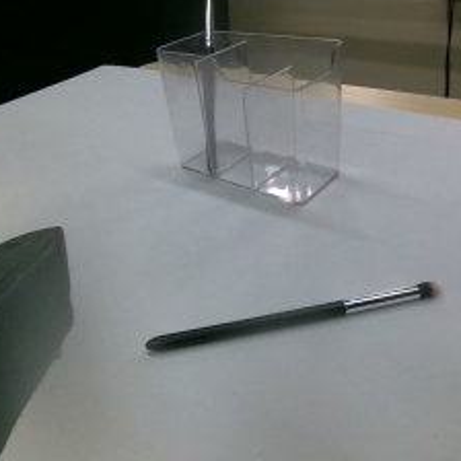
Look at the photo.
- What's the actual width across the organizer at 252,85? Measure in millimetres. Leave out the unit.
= 131
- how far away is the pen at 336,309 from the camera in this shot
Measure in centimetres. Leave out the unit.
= 23.0
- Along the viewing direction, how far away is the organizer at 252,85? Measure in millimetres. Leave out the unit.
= 288
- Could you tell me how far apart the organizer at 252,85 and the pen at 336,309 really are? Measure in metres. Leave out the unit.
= 0.150
